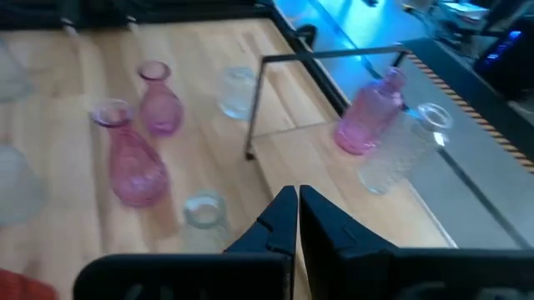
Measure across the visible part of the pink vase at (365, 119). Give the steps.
Actual size ~ 13.0 cm
Endpoints: (344, 149), (401, 71)
Size in the image = sqrt((401 - 344)**2 + (149 - 71)**2) = 97 px
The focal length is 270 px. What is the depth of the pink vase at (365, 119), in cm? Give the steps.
Depth = focal length * actual size / size in the image = 270 * 13.0 / 97 = 36.2 cm
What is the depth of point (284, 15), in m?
0.667
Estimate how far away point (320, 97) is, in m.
0.535
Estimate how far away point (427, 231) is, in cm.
35.3
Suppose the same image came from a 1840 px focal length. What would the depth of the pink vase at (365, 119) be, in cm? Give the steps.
Depth = focal length * actual size / size in the image = 1840 * 13.0 / 97 = 246.6 cm
